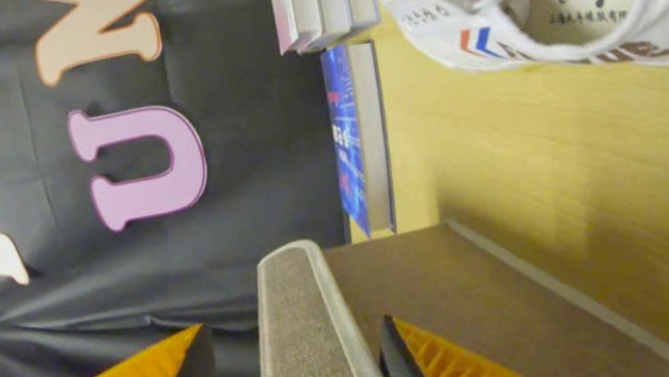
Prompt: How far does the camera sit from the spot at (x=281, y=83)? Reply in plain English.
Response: 843 millimeters from the camera.

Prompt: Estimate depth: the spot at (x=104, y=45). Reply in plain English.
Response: That's 743 millimeters.

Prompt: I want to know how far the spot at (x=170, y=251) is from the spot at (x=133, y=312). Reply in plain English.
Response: Estimated: 272 millimeters.

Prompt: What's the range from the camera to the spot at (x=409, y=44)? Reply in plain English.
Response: About 372 millimeters.

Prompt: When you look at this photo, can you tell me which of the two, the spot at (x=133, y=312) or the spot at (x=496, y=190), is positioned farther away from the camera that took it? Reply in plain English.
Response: That would be the spot at (x=133, y=312).

